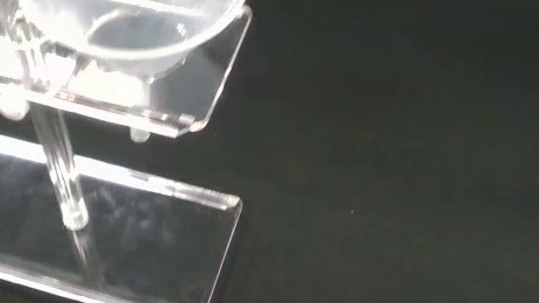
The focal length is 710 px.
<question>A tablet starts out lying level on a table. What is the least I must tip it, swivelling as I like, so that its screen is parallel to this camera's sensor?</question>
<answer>39 degrees</answer>
